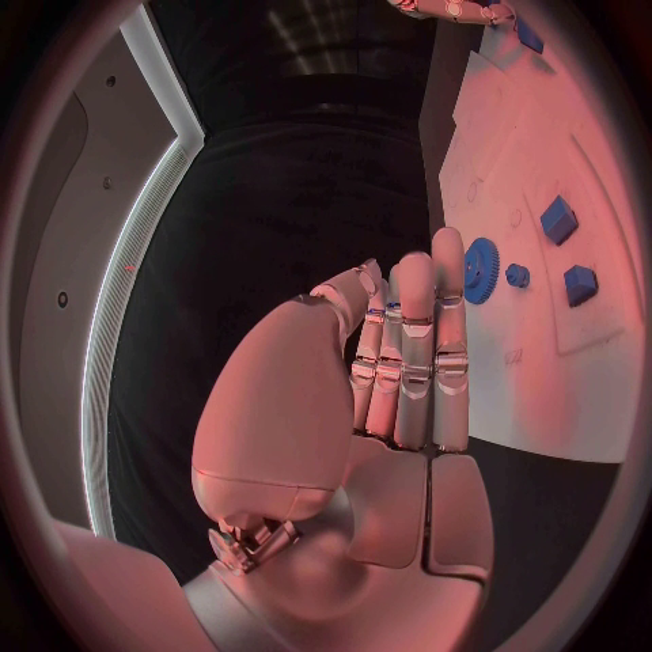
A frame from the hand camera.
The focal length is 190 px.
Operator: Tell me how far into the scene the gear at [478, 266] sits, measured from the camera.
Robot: Approx. 14.9 centimetres.
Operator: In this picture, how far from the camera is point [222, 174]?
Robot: Approx. 83.0 centimetres.
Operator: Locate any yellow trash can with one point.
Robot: No yellow trash can in view, so I can't say.
